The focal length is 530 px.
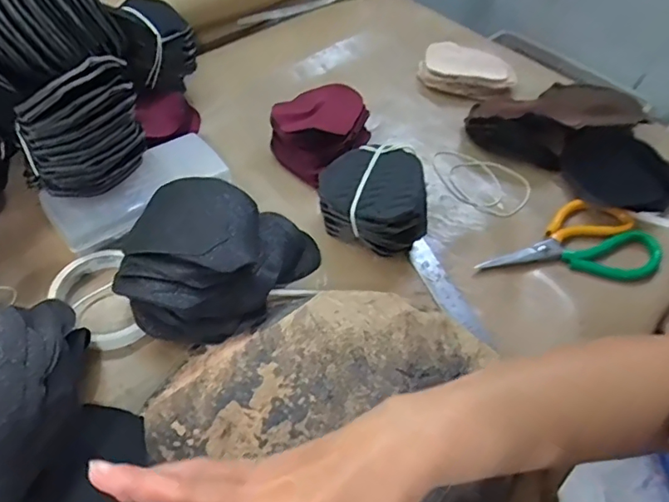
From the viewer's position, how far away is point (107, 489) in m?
0.251

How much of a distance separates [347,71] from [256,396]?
17.75 inches

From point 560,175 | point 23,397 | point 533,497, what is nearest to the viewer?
point 23,397

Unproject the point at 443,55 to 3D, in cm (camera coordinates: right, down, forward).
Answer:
(14.3, -25.9, 72.0)

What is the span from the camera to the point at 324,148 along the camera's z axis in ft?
1.799

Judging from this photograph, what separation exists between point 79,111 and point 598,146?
512mm

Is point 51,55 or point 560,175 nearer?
point 51,55

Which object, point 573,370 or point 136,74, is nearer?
point 573,370

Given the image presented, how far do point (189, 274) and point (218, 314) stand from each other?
0.039m

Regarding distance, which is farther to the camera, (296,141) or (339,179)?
(296,141)

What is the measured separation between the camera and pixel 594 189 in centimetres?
59.7

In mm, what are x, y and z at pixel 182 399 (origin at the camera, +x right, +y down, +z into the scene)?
(-112, 109, 386)

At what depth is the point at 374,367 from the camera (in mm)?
427

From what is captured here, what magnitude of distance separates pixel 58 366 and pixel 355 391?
212 mm

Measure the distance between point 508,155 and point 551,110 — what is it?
11.1cm

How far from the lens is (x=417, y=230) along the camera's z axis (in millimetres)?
505

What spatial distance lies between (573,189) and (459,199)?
0.415 ft

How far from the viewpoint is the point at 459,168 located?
60.3cm

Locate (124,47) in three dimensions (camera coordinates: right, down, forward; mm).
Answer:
(-182, -176, 451)

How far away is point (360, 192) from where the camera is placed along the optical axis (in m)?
0.481

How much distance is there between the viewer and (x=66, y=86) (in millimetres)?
384

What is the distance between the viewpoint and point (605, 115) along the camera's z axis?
0.646 metres

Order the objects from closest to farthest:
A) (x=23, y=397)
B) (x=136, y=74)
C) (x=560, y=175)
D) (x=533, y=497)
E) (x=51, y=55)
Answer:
1. (x=23, y=397)
2. (x=533, y=497)
3. (x=51, y=55)
4. (x=136, y=74)
5. (x=560, y=175)
